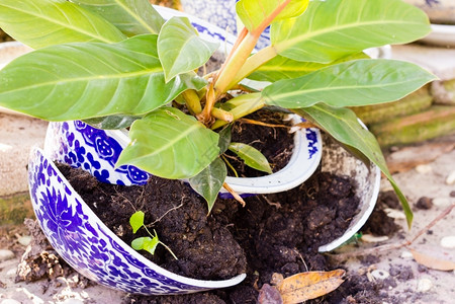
As the crow flies, the plant stem near (235, 63) to the green leaf near (349, 84) is 140 mm.
The straight-line distance between the white stone near (373, 238) and the blue and white porcelain shard near (97, 239) is 462 mm.
The distance from the camera to the blue and white porcelain shard near (97, 239) comes out to 973 mm.
The camera is separated from the white stone near (373, 238) by 1259 mm.
Between the surface at (9, 242) and the plant stem near (235, 63), the lens is nearest to the plant stem near (235, 63).
